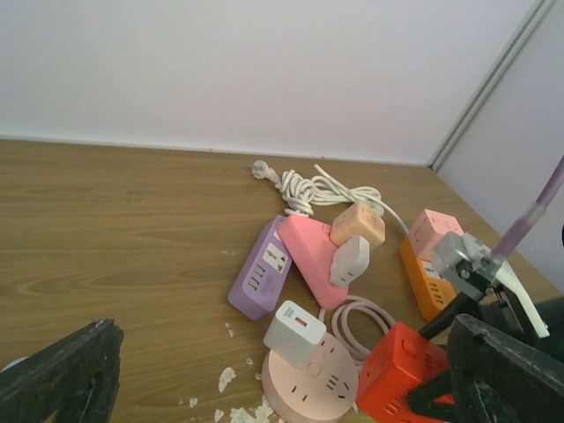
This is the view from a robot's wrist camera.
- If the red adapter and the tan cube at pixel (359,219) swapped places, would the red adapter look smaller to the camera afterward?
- yes
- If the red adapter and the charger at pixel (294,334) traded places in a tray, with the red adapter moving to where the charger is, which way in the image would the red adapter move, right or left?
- left
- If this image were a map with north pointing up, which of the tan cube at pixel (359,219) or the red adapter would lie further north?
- the tan cube
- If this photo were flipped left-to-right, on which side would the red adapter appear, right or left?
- left
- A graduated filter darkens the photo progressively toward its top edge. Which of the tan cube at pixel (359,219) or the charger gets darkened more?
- the tan cube
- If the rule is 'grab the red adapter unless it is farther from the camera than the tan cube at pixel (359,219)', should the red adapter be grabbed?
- yes
